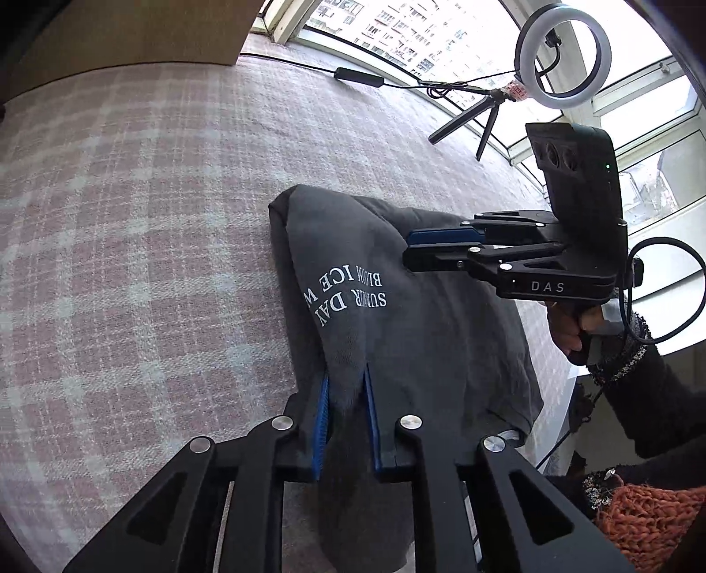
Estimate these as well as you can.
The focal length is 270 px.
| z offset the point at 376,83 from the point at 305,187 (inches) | 5.3 |
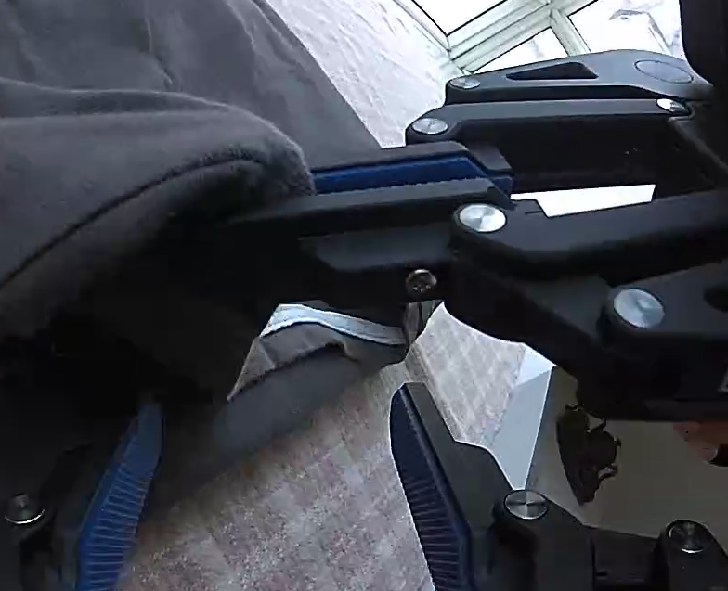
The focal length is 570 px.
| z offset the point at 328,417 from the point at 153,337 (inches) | 5.5 |
